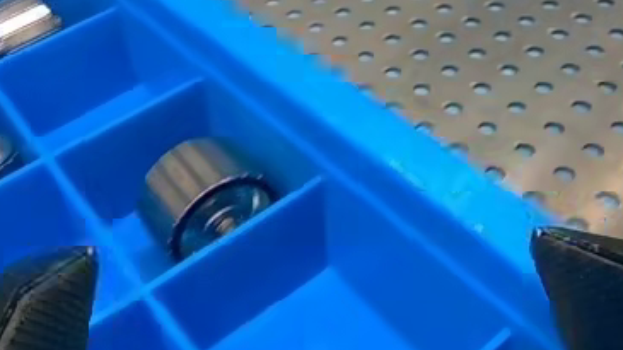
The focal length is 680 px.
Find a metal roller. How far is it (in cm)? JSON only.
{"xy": [202, 190], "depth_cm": 16.3}
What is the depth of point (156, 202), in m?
0.171
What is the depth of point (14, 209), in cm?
17.8
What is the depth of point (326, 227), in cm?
16.8
